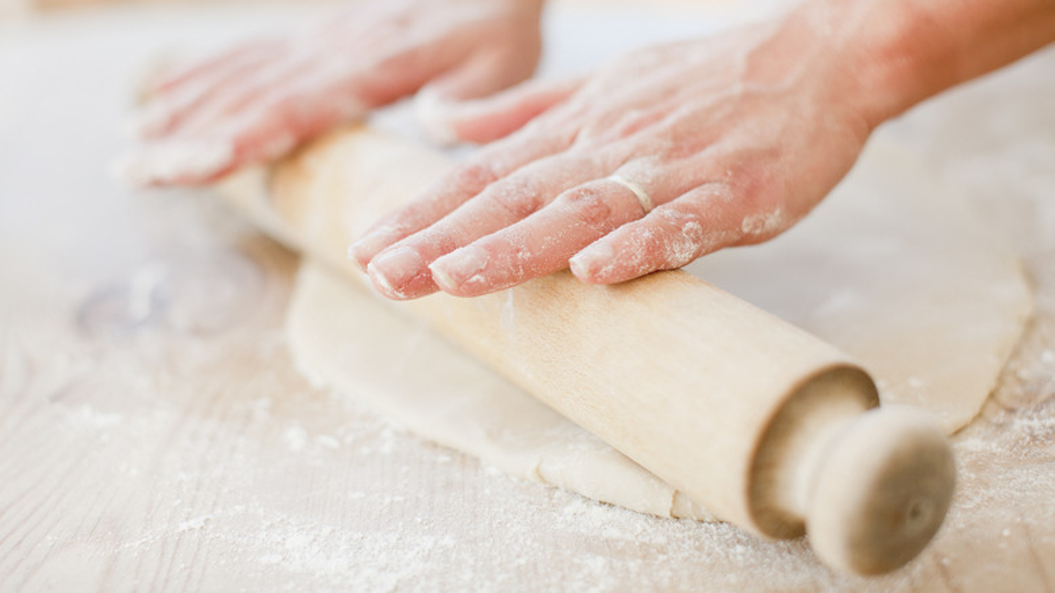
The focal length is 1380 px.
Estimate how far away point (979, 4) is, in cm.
54.7
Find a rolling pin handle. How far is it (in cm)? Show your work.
Position in the image: (879, 490)
Edges: (835, 566), (923, 412)
Apparent span = √((923 - 835)² + (566 - 412)²) = 177 px
Real span ≈ 5.3 cm
Distance = focal length · real span / apparent span = 1380 · 5.3 / 177 = 41.3 cm
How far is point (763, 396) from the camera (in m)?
0.418
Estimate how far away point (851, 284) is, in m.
0.584
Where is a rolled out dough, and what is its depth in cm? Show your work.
Position in the image: (806, 278)
Edges: (309, 375), (1023, 278)
Apparent span = √((1023 - 309)² + (375 - 278)²) = 721 px
Real span ≈ 29.7 cm
Distance = focal length · real span / apparent span = 1380 · 29.7 / 721 = 56.8 cm
